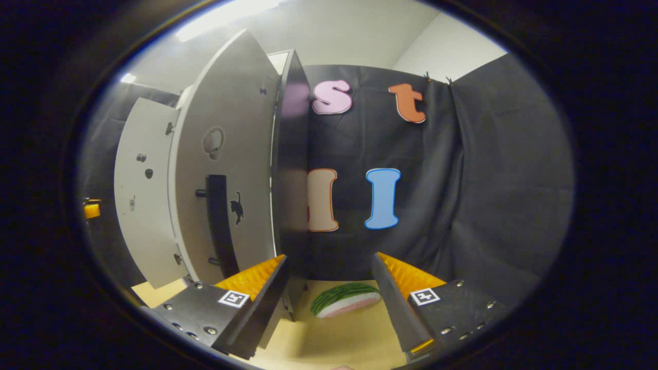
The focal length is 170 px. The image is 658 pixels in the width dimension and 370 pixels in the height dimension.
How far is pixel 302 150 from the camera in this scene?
0.577 m

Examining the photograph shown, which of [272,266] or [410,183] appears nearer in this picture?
[272,266]

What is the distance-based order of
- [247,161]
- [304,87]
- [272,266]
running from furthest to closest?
1. [304,87]
2. [247,161]
3. [272,266]

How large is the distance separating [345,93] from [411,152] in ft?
1.483

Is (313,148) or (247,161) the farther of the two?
(313,148)

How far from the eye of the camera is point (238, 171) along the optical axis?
0.807 ft

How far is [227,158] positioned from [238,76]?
172mm

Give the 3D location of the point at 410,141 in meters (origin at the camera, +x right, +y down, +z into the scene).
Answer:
(0.380, -0.256, 0.678)

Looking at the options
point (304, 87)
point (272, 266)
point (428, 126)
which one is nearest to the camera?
point (272, 266)

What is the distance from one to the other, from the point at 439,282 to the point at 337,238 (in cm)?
69.0

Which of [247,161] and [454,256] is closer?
[247,161]

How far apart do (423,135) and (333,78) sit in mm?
559

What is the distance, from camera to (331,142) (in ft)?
2.281

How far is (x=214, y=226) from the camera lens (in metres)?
0.137

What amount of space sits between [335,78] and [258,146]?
67.8 cm

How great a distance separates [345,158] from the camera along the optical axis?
700 mm

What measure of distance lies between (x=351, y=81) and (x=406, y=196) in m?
0.706

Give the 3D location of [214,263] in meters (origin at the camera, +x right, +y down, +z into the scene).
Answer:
(-0.162, 0.120, 0.167)

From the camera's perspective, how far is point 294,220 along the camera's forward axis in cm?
49.4

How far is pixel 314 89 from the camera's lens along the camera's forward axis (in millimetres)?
676

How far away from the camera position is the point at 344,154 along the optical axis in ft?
2.292

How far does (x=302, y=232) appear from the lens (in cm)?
58.7

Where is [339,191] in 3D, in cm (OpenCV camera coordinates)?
(4.1, 1.4, 71.6)
